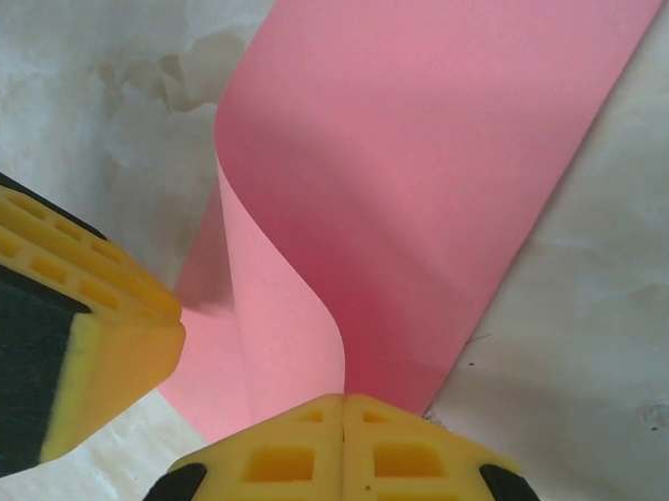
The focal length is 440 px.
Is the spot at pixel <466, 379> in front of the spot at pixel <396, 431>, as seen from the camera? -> No.
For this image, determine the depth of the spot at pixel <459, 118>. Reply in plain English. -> By my estimate, the spot at pixel <459, 118> is 108 millimetres from the camera.
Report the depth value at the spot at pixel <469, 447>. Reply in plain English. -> From the viewpoint of this photo, the spot at pixel <469, 447> is 67 millimetres away.
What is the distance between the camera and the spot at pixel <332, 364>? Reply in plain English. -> Along the camera's viewing axis, the spot at pixel <332, 364> is 112 millimetres out.
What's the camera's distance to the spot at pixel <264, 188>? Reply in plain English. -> The camera depth at the spot at pixel <264, 188> is 137 millimetres.
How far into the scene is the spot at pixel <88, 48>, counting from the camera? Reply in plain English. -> The spot at pixel <88, 48> has a depth from the camera of 179 millimetres.
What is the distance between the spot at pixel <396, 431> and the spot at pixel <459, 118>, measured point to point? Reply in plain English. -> The straight-line distance between the spot at pixel <396, 431> and the spot at pixel <459, 118> is 76 millimetres.
